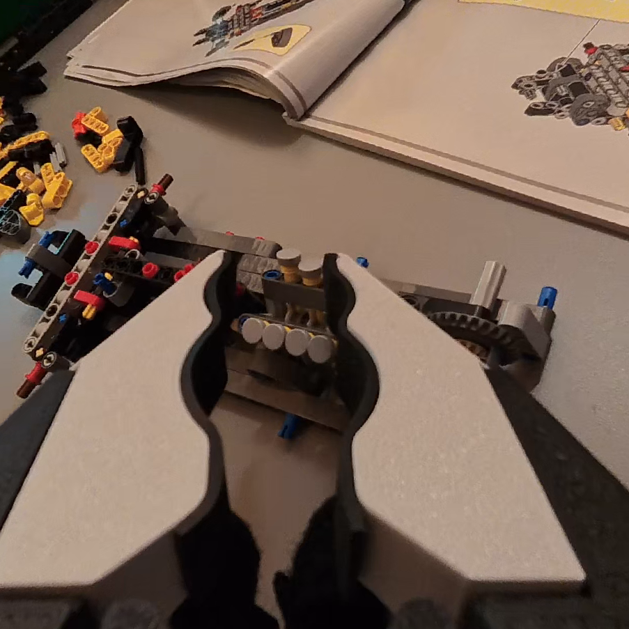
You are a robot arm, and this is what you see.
the spot at pixel (x=301, y=293) camera depth (centimetres) = 17.1
the spot at pixel (x=240, y=35) camera depth (centimetres) = 31.4
the spot at pixel (x=95, y=622) camera depth (centimetres) = 6.3
the spot at pixel (x=391, y=503) camera depth (centimetres) = 7.2
the spot at pixel (x=311, y=165) camera depth (centimetres) = 26.2
